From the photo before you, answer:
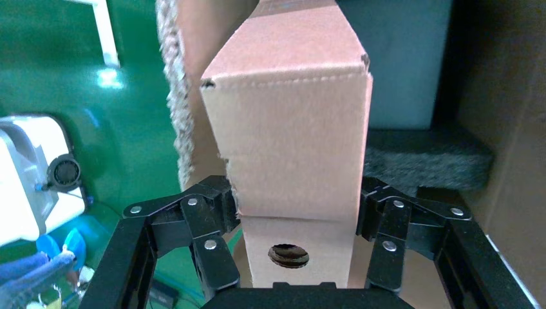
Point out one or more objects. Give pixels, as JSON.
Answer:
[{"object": "small box", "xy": [293, 142]}]

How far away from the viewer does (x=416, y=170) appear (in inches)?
13.36

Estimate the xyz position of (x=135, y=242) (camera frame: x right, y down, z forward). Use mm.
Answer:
(-48, 29, 96)

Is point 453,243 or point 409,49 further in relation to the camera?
point 409,49

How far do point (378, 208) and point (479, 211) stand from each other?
294mm

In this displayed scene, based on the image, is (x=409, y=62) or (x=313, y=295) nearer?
(x=313, y=295)

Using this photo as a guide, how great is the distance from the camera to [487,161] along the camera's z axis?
311 mm

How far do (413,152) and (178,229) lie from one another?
30.6 cm

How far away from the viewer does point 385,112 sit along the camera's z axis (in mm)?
427

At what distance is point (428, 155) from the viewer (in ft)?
1.079

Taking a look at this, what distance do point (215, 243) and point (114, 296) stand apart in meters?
0.032

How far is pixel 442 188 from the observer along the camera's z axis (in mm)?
366

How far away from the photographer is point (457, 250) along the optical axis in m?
0.099

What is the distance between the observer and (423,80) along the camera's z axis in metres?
0.395

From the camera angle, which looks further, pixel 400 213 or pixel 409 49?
pixel 409 49

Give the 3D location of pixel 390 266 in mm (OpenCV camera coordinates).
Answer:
(35, 33, 84)

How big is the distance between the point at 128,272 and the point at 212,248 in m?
0.026

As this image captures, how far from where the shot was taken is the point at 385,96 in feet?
1.372
